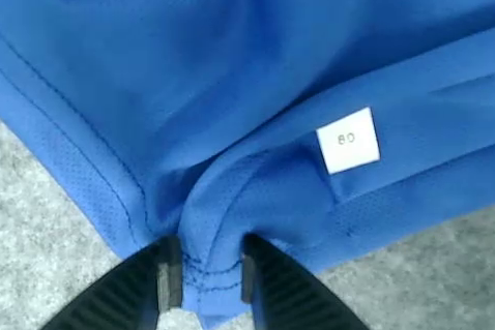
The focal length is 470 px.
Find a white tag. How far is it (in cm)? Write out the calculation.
Position in the image: (346, 141)
Edges: (321, 149), (374, 133)
Apparent size = sqrt((374 - 321)**2 + (149 - 133)**2) = 55 px
True size ~ 1.5 cm
Depth = focal length * true size / apparent size = 470 * 1.5 / 55 = 12.8 cm
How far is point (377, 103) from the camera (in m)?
0.12
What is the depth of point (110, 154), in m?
0.13
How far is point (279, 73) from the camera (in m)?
0.12
